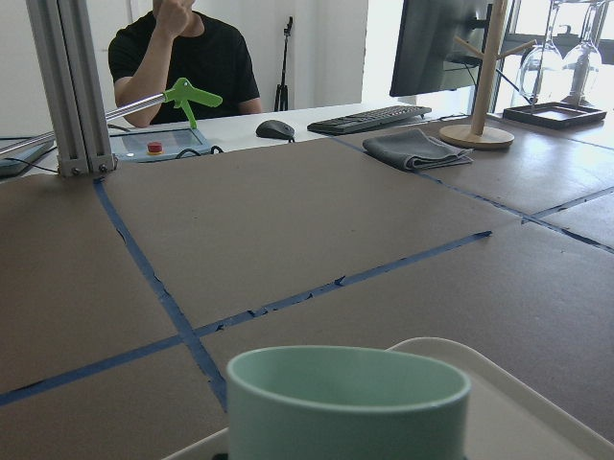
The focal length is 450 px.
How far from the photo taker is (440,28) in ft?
3.35

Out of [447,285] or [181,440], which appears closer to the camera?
[181,440]

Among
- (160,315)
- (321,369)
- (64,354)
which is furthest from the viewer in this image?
(160,315)

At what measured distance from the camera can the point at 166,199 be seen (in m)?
0.53

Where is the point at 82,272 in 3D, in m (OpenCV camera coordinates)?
(-0.191, 0.034, 0.380)

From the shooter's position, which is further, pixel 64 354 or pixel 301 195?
pixel 301 195

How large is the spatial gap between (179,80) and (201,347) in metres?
0.90

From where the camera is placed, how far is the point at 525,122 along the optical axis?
3.113ft

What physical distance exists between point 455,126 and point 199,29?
95.5cm

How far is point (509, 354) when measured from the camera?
300 millimetres

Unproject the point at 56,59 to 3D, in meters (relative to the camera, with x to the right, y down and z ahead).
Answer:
(-0.291, -0.200, 0.514)

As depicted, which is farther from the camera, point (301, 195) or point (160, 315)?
point (301, 195)

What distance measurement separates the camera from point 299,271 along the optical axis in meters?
0.39

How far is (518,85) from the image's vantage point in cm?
113.2

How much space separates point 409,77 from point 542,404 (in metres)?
0.90

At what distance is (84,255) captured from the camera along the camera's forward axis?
16.03 inches

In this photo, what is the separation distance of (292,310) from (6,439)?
18.7 centimetres

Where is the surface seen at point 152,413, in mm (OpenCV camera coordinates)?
(-87, 101, 250)

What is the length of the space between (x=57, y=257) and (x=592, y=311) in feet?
1.48

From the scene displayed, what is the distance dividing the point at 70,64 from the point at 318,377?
524 millimetres

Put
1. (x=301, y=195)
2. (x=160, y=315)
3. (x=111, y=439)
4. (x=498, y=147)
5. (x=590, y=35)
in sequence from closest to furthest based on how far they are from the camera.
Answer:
(x=111, y=439)
(x=160, y=315)
(x=301, y=195)
(x=498, y=147)
(x=590, y=35)

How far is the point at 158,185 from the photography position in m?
0.57

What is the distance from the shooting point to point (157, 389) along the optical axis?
26.6 cm
